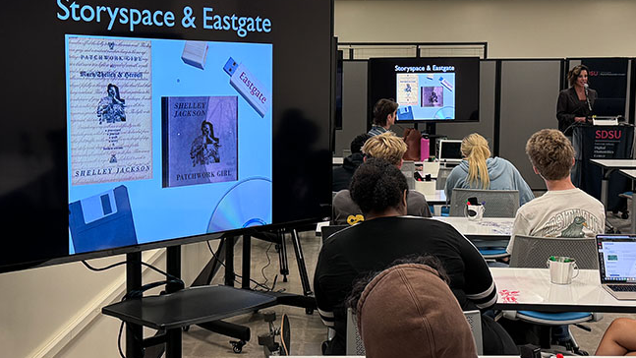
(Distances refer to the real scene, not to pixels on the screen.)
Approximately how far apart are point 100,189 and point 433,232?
1.00 meters

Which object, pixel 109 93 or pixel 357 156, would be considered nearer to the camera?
pixel 109 93

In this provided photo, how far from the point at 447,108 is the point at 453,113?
3.9 inches

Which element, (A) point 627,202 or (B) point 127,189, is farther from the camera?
(A) point 627,202

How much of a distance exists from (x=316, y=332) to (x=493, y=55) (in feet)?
34.3

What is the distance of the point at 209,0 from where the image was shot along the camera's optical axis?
71.3 inches

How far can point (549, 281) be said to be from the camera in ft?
9.21

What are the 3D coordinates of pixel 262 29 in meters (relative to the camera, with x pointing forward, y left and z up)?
(1.93, 0.15, 0.40)

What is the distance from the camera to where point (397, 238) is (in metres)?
2.13

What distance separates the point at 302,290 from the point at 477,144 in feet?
5.55

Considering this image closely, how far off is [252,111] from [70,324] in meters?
1.14

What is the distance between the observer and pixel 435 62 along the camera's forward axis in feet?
29.3

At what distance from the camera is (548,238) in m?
3.08

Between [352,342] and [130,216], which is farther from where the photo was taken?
[352,342]

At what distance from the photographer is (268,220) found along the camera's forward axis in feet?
6.62

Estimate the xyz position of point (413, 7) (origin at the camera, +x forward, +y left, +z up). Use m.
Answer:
(13.70, -1.82, 3.27)

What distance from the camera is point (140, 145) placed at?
5.63 ft

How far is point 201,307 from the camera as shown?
1.80 m

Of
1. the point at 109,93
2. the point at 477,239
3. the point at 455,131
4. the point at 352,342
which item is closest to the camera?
the point at 109,93

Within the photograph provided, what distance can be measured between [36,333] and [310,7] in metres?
1.32

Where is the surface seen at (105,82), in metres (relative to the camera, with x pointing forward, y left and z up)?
(1.63, 0.48, 0.22)

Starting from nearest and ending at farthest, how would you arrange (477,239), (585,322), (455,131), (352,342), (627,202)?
(352,342), (585,322), (477,239), (627,202), (455,131)

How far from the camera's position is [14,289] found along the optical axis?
2106 mm
